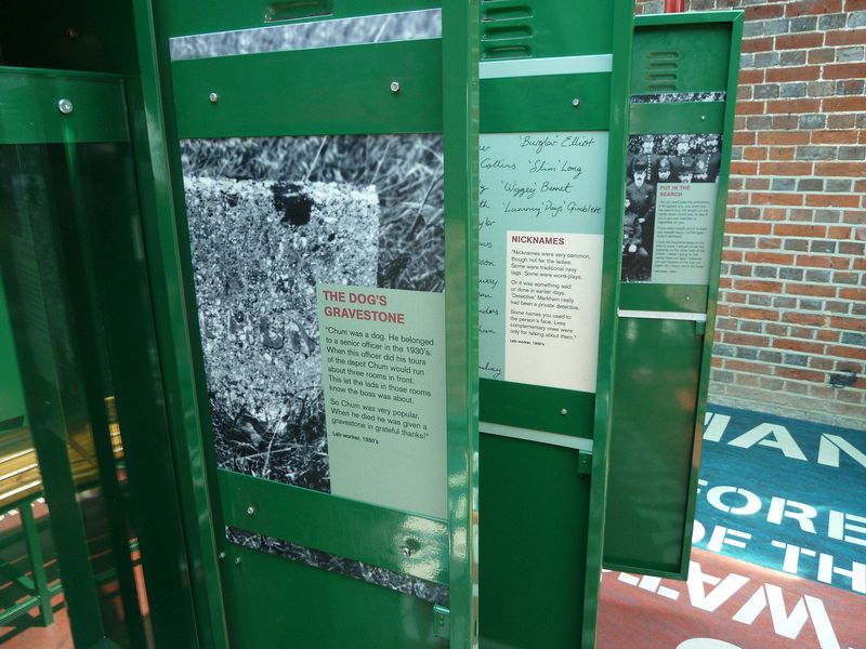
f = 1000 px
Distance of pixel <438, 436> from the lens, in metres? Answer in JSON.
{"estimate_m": 1.19}
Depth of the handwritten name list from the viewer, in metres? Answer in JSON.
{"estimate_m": 1.64}
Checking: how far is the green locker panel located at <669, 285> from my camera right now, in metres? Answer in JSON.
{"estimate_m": 2.22}
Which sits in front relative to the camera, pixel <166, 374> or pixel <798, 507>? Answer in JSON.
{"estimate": "pixel <166, 374>"}
